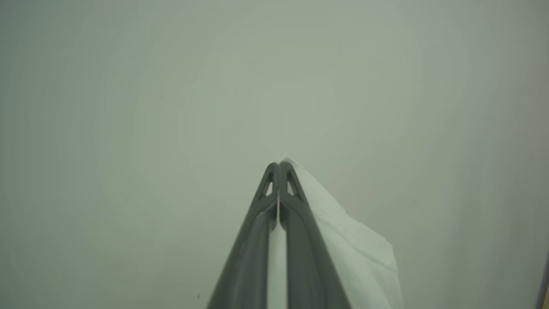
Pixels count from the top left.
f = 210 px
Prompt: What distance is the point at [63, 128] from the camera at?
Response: Close to 34.3 centimeters.

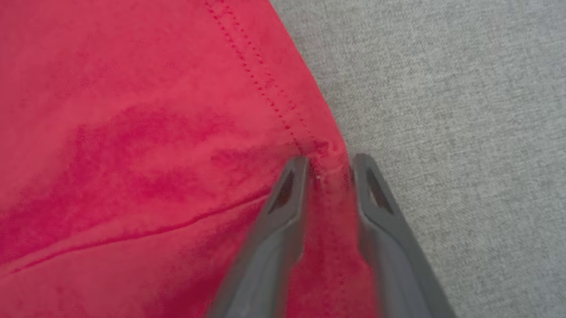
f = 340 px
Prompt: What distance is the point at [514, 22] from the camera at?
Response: Close to 10.7 centimeters.

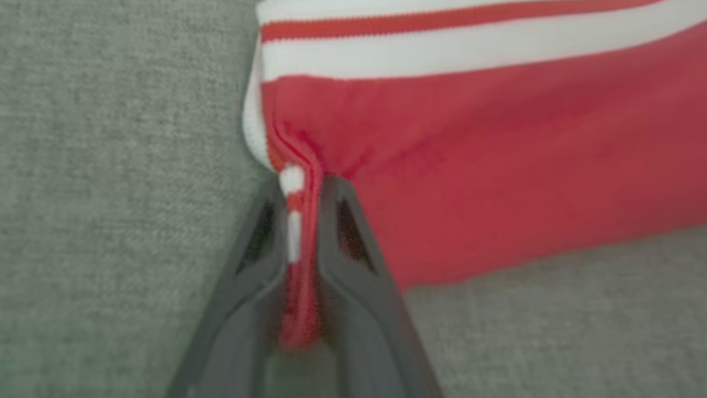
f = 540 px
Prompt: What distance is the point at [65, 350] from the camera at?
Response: Close to 7.8 centimeters.

